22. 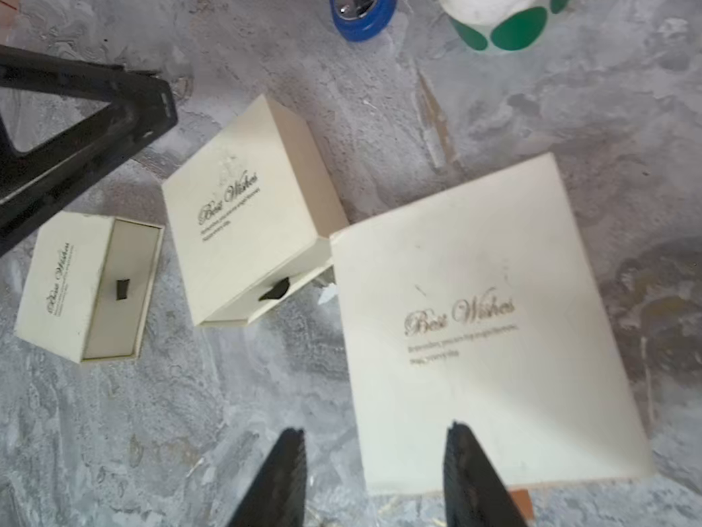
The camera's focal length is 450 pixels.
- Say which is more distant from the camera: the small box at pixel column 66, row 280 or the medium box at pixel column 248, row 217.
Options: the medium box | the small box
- the small box
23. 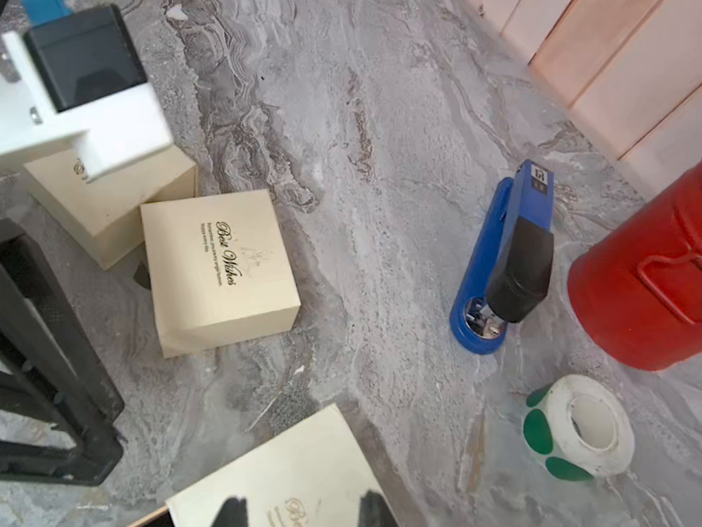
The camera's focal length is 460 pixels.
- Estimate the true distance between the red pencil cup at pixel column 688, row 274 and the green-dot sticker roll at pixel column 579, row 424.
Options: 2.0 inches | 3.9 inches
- 3.9 inches
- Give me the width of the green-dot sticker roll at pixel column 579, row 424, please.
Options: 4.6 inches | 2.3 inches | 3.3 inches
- 2.3 inches
